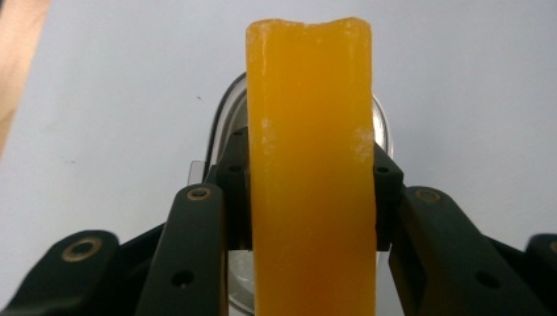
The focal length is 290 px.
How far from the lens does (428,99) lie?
0.183 meters

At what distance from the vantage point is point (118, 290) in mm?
60

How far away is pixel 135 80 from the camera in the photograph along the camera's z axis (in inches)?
7.99

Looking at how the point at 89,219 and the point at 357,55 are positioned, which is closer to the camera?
the point at 357,55

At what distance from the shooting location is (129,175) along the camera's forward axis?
197 millimetres

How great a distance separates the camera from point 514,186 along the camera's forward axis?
17.7 cm

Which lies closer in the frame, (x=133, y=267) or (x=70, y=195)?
(x=133, y=267)

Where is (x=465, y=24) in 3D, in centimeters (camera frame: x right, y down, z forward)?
(12.2, -8.7, 18.5)

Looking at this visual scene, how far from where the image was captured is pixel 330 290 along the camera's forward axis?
0.256 ft

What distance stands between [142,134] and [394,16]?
0.621 feet

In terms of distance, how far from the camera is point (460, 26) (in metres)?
0.185

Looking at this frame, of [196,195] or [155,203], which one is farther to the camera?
[155,203]

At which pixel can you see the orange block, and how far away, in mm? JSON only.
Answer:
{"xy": [309, 173], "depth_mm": 77}

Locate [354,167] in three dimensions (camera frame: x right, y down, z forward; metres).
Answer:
(0.020, 0.003, 0.077)

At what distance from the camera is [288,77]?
76 millimetres

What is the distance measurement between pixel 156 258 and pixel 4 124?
0.263m

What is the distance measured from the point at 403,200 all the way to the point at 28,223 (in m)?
0.246

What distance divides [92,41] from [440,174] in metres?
0.261
